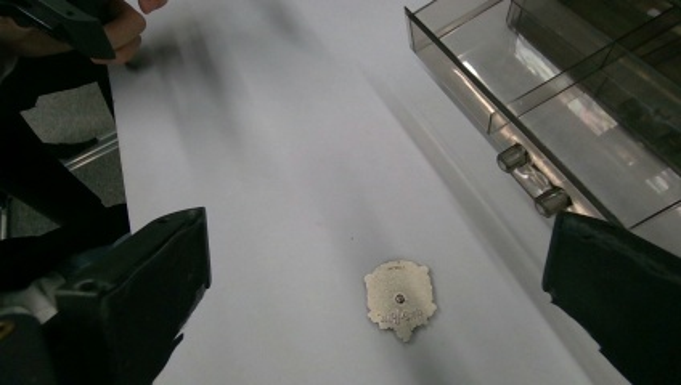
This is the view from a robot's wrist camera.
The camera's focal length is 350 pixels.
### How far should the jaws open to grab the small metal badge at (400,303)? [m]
0.034

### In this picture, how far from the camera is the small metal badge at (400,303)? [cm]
17.8

